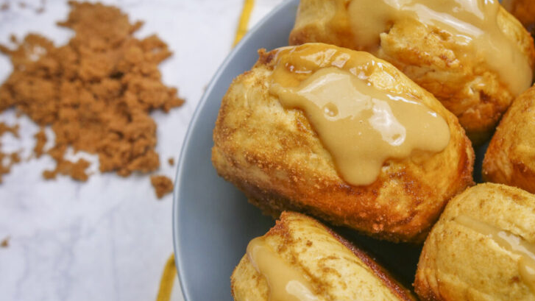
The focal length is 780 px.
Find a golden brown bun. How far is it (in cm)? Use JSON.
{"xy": [311, 169], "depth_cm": 24.1}
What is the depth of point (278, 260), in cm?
23.3
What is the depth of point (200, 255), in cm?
28.2
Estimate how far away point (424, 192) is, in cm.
24.7
